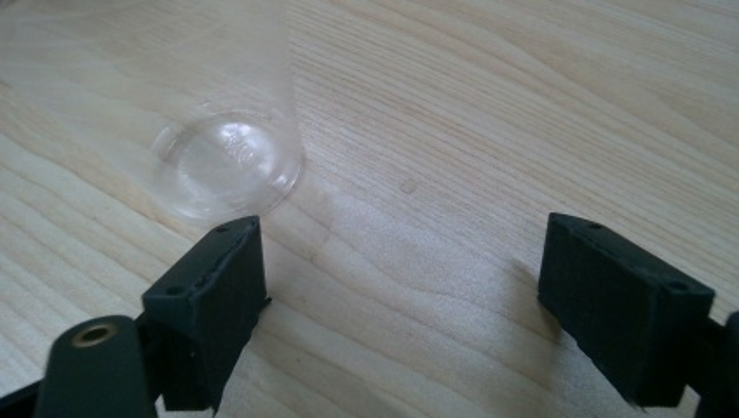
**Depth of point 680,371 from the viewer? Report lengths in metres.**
Roughly 0.060 metres from the viewpoint.

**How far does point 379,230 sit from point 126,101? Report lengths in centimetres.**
The distance is about 10.7 centimetres.

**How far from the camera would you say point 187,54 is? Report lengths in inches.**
Approximately 6.0 inches.

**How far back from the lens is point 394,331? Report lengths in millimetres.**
Looks like 98 millimetres.

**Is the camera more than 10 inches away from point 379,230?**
no

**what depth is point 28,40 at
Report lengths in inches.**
Roughly 6.2 inches from the viewpoint.

